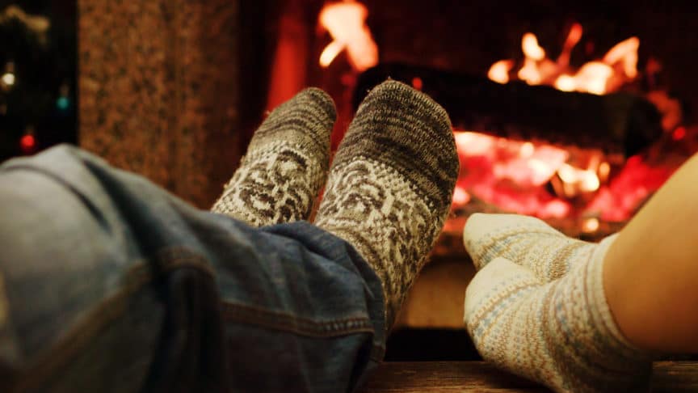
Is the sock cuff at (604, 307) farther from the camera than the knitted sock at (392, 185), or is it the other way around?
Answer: the knitted sock
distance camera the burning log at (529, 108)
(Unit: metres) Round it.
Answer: about 1.40 metres
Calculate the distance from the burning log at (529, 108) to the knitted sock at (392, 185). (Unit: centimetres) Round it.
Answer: about 61 centimetres
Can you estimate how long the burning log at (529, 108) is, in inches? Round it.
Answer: about 20 inches
